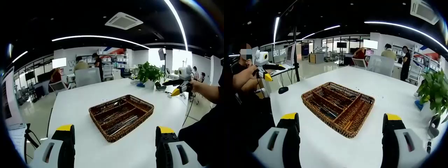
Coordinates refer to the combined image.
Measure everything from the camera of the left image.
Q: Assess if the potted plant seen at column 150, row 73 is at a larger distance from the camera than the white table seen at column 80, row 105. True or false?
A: true
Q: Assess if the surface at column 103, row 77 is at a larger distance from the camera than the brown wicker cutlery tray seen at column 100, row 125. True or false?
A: true
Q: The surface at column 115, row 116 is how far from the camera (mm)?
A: Somewhere near 428 mm.
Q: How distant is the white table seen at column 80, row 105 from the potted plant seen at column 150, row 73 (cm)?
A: It's about 76.6 cm.
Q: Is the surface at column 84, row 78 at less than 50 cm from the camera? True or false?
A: false
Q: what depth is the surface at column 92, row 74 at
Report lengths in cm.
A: It's about 123.2 cm away.
